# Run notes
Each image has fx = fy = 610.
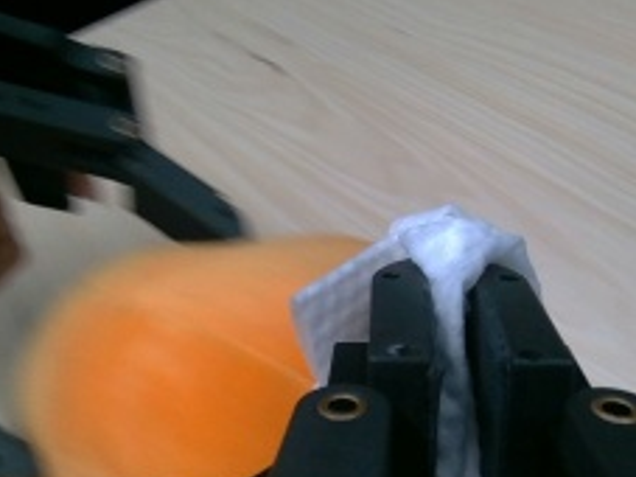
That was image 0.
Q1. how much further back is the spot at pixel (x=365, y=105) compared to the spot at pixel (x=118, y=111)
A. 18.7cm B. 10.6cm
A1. A

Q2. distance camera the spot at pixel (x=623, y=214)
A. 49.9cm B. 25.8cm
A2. B

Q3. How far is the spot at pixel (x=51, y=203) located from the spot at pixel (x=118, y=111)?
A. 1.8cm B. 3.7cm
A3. B

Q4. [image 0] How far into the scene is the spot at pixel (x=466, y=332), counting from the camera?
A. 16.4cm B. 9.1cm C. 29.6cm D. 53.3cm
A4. B

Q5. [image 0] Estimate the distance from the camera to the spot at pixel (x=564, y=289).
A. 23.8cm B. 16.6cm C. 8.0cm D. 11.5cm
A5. A

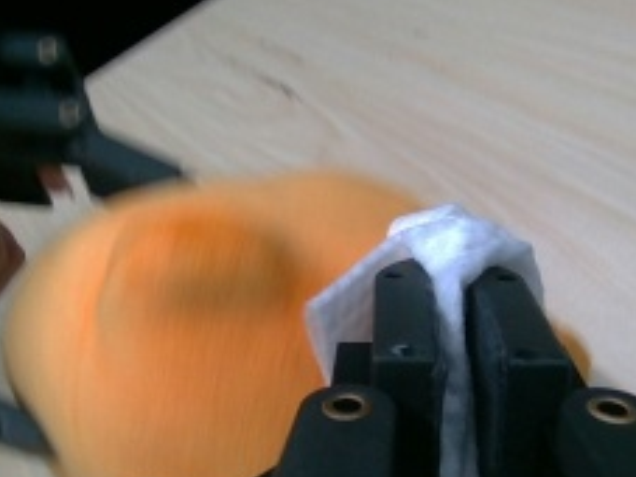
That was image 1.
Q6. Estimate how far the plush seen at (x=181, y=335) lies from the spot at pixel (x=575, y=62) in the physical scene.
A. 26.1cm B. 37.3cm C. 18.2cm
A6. A

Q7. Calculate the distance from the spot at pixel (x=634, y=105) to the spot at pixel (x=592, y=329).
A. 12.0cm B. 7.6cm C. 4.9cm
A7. A

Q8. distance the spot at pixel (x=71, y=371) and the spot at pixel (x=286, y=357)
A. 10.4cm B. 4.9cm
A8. B

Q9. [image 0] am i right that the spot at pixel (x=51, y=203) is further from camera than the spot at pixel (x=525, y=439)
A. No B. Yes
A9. B

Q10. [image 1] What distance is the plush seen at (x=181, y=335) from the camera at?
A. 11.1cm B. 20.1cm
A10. A

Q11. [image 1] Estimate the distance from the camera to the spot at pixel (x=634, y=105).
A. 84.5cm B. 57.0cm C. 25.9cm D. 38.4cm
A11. C

